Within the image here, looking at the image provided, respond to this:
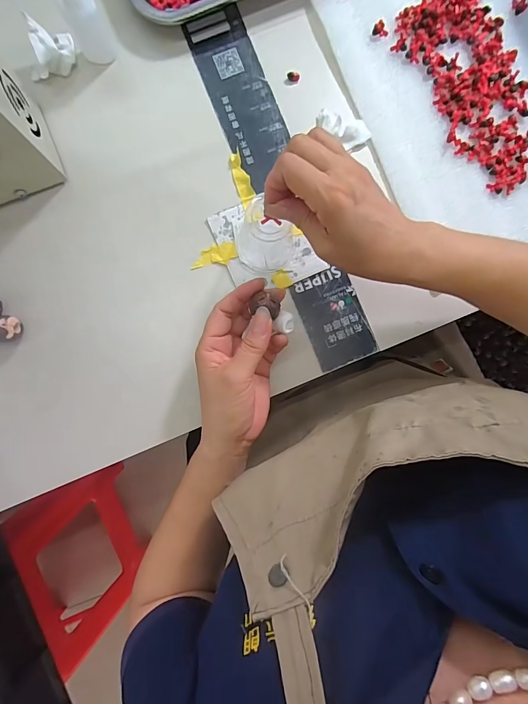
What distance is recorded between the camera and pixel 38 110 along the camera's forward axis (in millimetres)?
354

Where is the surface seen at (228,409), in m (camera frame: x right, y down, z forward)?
(-0.028, 0.045, 0.285)

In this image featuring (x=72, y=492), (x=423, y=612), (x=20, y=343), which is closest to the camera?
(x=423, y=612)

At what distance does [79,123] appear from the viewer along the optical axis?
36.0 centimetres

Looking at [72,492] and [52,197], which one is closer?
[52,197]

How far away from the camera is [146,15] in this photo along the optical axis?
1.144ft

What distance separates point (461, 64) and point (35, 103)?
41.2cm

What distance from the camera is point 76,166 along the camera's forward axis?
1.177 feet

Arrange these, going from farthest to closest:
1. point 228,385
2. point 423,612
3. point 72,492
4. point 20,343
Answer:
point 72,492 > point 20,343 > point 228,385 > point 423,612

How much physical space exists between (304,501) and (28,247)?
343 millimetres

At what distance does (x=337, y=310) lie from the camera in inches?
14.12

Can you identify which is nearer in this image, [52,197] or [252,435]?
[252,435]

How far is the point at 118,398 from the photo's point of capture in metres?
0.352

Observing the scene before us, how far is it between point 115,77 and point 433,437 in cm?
43.3

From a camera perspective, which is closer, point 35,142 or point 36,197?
point 35,142

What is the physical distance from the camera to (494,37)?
0.360m

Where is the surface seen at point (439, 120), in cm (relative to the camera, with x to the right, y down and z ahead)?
(17.1, -22.5, 36.0)

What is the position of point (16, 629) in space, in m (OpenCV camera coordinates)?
(-0.389, 0.435, 0.572)

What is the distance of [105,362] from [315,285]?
0.216 meters

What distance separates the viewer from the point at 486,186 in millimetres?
361

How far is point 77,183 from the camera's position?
36.0cm

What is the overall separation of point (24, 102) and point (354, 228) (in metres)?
0.305

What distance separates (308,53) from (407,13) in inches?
3.97
